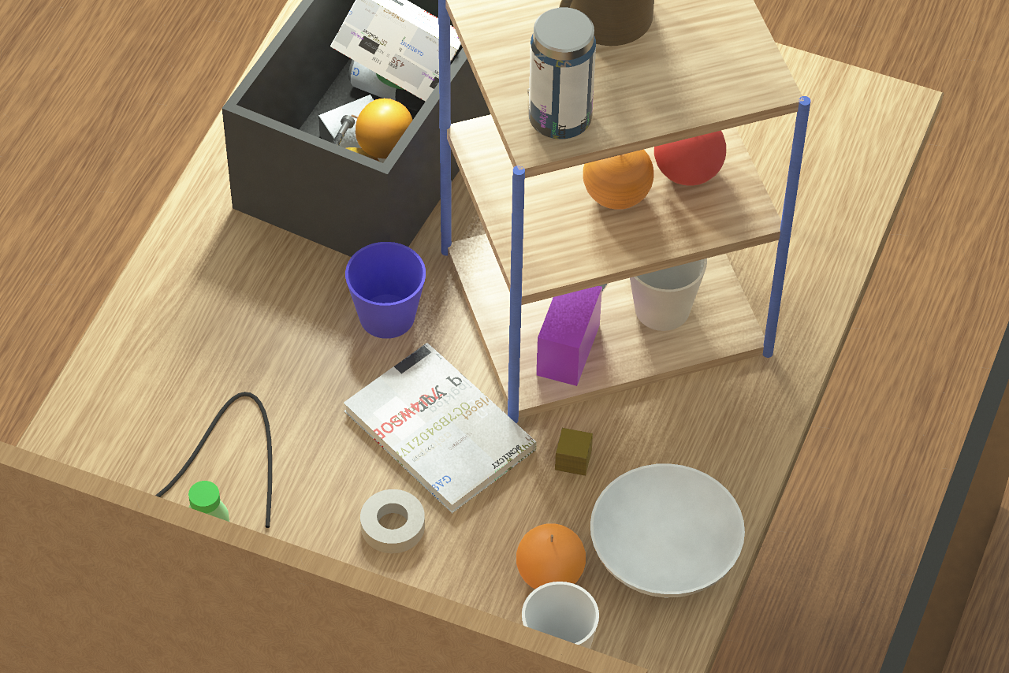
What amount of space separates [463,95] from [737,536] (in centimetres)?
59.3

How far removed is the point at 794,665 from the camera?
3707 millimetres

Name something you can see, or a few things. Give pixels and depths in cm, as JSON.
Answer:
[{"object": "jar", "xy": [562, 73], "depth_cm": 258.9}, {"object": "book", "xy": [440, 427], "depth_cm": 295.4}]

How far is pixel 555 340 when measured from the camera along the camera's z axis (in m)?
2.94

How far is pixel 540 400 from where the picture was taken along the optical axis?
117.25 inches

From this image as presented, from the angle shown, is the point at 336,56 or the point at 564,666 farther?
the point at 336,56

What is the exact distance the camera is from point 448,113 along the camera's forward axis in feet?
9.58

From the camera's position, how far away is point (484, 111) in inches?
125.36

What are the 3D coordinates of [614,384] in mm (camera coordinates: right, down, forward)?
(117, 51, 2992)

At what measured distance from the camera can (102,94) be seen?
428.0 centimetres

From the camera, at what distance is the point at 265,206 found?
3.11m

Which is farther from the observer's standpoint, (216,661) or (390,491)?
(390,491)

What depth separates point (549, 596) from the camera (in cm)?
276.0

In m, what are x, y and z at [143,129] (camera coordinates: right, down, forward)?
(-0.542, -0.311, 4.240)

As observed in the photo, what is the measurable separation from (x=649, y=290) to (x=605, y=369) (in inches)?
4.04

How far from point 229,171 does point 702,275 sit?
1.761 ft

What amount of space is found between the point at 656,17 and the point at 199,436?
2.162 feet

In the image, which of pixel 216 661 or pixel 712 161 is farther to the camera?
pixel 712 161
